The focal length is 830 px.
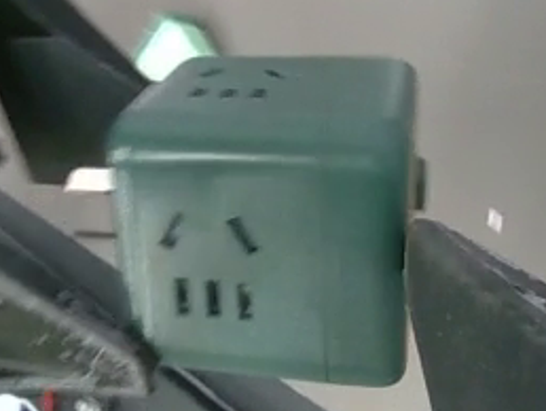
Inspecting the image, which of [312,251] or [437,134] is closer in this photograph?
[312,251]

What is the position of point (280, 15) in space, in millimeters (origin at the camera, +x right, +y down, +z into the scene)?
(4, -109, 471)

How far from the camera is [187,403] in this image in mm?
494

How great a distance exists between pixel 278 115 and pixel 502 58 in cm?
24.5

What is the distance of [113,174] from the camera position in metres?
0.16

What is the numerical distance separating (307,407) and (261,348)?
0.29 meters

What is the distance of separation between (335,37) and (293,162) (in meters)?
0.31

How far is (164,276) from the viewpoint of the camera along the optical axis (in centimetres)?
16.7

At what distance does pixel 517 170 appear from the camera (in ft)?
1.21

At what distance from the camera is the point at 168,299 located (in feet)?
0.55

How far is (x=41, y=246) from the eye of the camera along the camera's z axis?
24.75 inches

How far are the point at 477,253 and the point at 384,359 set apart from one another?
41 millimetres

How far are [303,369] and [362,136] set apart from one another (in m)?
0.05

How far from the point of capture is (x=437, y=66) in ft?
1.31

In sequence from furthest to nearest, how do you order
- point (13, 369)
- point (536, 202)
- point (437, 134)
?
1. point (437, 134)
2. point (536, 202)
3. point (13, 369)

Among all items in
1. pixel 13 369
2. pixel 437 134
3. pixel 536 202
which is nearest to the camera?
pixel 13 369

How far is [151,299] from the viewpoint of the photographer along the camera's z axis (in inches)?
6.68

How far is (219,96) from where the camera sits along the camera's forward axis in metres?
0.17

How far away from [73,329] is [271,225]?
0.05 m

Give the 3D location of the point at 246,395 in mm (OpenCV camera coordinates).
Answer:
(-16, 105, 477)

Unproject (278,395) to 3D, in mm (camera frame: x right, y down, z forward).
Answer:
(2, 101, 460)
